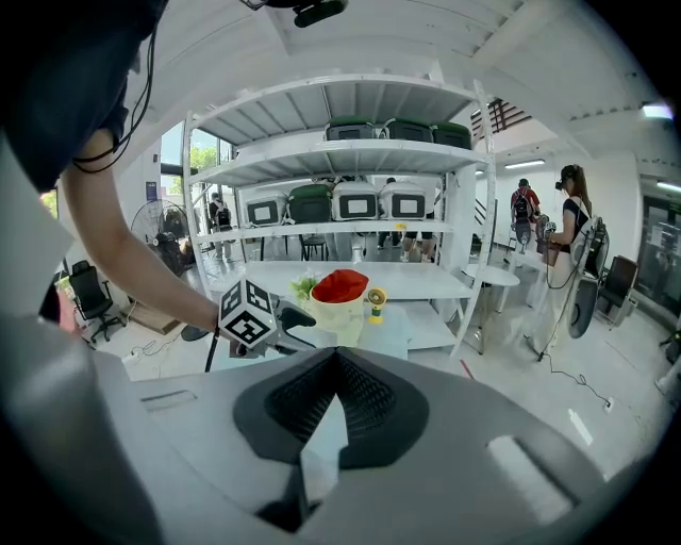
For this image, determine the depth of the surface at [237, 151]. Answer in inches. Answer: Maybe 46.8 inches.
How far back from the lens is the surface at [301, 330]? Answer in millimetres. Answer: That's 610 millimetres.
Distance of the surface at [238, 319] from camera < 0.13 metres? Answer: no
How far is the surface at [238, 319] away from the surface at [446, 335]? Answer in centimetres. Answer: ~139.3 centimetres
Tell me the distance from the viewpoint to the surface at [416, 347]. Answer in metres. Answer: Estimated at 1.029 metres.
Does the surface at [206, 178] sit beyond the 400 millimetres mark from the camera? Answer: yes
